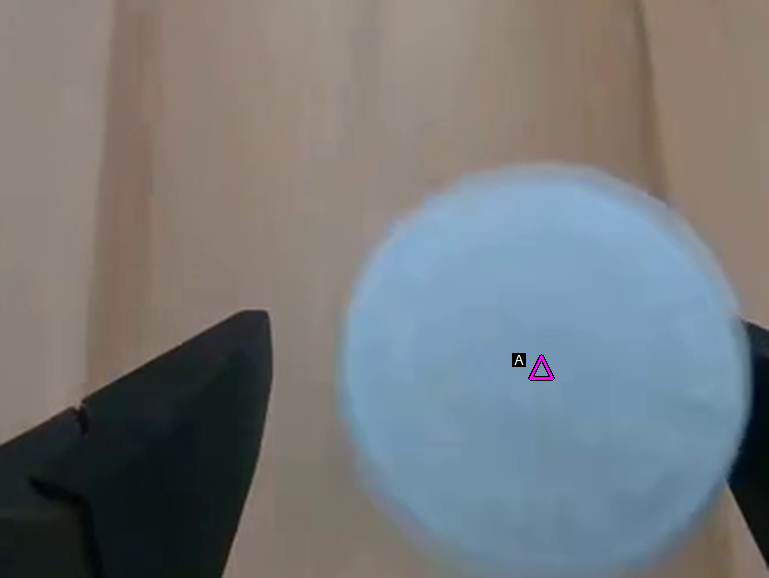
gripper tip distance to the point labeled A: 3.1 cm
